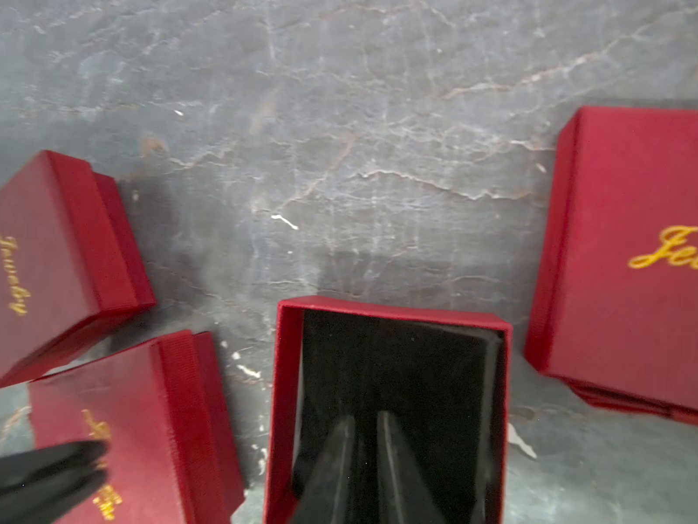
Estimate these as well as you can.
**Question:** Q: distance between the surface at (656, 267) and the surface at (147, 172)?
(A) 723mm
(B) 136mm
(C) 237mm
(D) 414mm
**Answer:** C

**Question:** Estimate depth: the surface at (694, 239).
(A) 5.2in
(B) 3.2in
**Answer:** B

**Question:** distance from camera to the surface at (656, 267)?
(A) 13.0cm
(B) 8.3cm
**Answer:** B

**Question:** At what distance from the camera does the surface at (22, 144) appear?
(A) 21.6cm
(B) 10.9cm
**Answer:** A

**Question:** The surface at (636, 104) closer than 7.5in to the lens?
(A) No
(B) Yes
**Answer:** B

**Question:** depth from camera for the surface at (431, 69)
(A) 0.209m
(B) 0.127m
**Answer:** B

